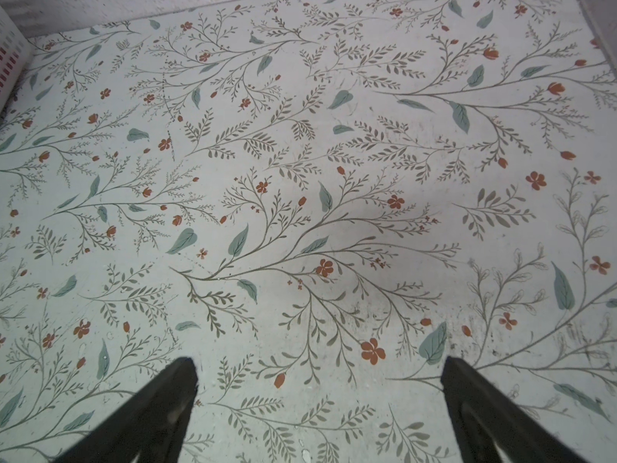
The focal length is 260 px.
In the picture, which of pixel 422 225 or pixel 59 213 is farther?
pixel 59 213

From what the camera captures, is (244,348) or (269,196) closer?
(244,348)

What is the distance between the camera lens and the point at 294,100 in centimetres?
30.6

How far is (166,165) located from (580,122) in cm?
43.7

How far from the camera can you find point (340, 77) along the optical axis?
30.4cm

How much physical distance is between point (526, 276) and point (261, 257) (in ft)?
0.76

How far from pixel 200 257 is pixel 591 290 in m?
0.34

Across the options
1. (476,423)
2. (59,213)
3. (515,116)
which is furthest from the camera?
(59,213)

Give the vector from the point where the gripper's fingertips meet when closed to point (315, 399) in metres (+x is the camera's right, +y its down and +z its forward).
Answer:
(0.002, 0.077, 0.114)

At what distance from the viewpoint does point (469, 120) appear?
256 millimetres

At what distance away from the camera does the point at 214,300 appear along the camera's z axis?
25.0cm

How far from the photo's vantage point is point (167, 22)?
1.289 feet

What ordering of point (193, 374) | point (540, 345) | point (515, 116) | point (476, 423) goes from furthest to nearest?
point (515, 116) → point (540, 345) → point (193, 374) → point (476, 423)

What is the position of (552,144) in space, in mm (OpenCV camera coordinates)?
(233, -78, 233)

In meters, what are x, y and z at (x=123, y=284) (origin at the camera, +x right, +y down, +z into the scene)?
(-0.187, 0.051, 0.273)

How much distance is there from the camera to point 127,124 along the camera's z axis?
1.124 feet

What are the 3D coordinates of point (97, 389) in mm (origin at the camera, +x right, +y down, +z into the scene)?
(-189, 133, 246)

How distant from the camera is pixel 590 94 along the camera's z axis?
0.24 m

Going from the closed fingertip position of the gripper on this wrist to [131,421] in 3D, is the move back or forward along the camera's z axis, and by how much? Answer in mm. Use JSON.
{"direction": "back", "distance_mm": 27}

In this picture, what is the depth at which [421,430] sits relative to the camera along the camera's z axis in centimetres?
19.0

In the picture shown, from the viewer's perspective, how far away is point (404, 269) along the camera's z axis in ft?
0.74

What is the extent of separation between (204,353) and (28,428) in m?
0.17

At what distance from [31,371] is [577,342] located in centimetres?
47.6

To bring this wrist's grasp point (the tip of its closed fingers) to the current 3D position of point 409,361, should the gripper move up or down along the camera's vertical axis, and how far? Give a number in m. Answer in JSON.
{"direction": "down", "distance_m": 0.048}

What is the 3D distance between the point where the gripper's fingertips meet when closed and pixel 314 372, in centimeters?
13.5

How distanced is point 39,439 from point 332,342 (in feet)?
0.89

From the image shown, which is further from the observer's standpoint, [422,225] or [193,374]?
[422,225]
